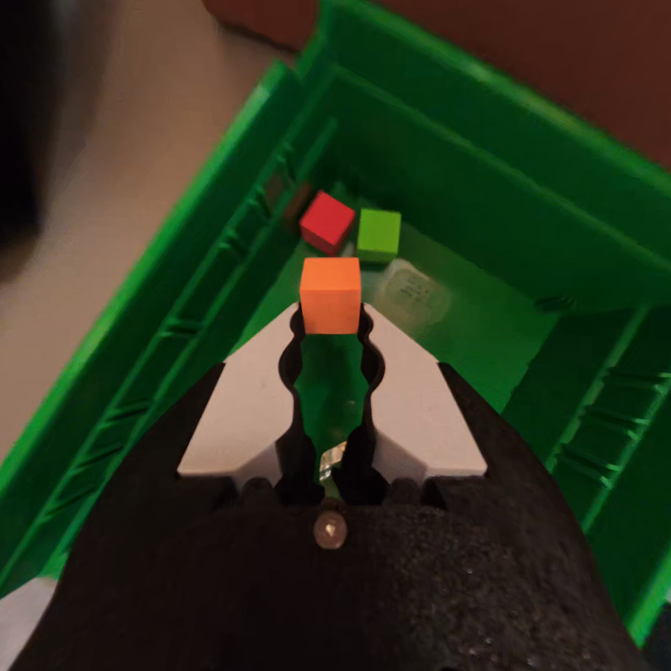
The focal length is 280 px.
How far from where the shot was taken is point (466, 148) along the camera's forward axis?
0.13 m

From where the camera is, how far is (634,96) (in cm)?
13.5

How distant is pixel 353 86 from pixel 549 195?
0.10 meters

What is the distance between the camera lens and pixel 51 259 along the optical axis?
201mm

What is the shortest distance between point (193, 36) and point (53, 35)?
0.10 metres

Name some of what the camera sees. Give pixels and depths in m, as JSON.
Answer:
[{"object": "bright green plastic bin", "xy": [471, 152], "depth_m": 0.127}]

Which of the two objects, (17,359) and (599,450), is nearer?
(599,450)

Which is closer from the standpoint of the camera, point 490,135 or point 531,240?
point 490,135

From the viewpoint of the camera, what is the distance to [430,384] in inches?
3.38

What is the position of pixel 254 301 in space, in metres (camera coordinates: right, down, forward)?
(-0.054, -0.023, 0.187)

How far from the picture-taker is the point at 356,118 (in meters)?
0.14

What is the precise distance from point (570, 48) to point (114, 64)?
0.941ft

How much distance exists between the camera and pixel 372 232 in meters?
0.17

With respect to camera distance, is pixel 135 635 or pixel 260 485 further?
pixel 260 485

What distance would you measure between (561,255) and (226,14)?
0.26 meters

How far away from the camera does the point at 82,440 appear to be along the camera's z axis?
0.12 m

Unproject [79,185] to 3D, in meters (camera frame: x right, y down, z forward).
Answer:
(-0.184, -0.108, 0.202)

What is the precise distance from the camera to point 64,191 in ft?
0.66
